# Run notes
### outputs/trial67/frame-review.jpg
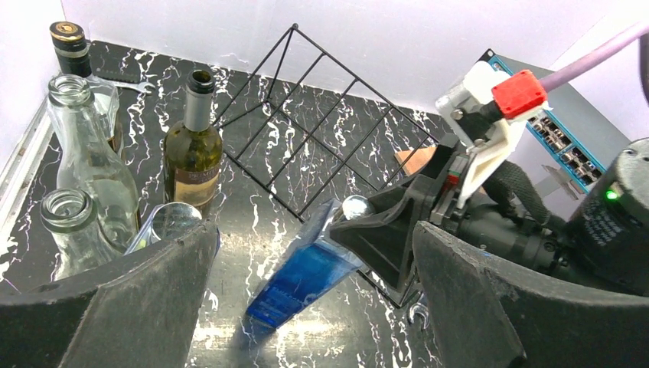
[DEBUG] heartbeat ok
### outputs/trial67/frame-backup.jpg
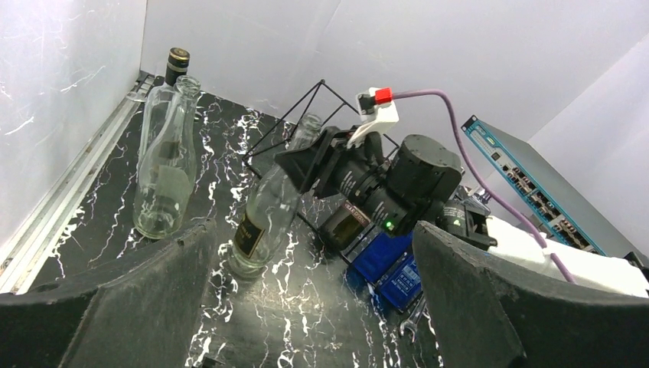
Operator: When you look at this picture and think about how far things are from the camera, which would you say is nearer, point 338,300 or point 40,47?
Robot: Point 40,47.
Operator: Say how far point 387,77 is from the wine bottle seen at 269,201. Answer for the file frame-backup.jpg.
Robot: Around 620 mm.
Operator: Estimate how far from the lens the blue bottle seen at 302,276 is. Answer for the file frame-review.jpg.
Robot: Around 360 mm.
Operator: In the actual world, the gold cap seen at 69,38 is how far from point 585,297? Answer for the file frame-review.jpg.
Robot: Around 442 mm.
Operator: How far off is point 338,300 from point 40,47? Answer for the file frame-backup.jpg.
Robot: Around 618 mm.
